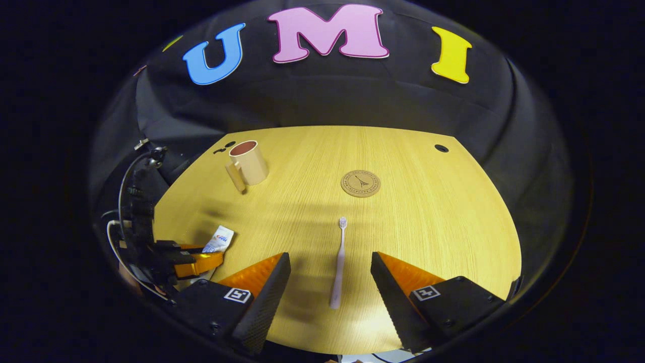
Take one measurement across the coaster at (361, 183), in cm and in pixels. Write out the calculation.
Actual span ≈ 9.2 cm
Opposite edges: (340, 183), (380, 183)
Span in pixels = 380 − 340 = 40 px
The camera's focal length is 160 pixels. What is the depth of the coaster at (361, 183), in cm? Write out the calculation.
Distance = focal length × actual span / span in pixels = 160 × 9.2 / 40 = 36.8 cm
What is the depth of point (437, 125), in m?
0.49
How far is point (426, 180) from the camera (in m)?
0.35
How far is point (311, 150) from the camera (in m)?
0.49
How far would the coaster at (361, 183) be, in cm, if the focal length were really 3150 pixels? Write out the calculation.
Distance = focal length × actual span / span in pixels = 3150 × 9.2 / 40 = 724.5 cm
